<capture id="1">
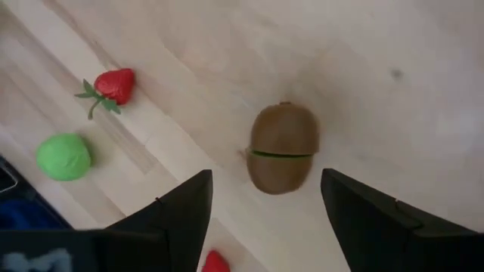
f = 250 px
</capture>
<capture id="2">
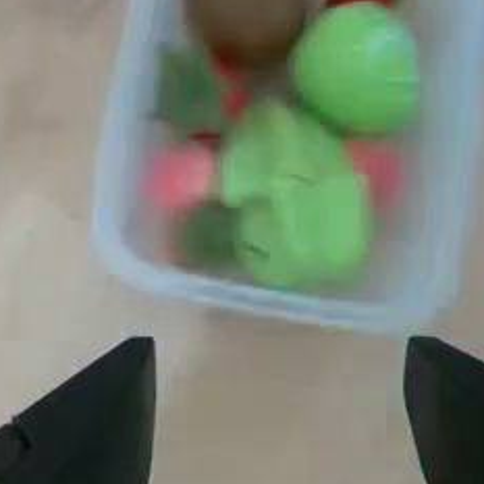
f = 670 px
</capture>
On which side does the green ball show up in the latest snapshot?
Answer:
right
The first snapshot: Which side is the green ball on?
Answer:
left
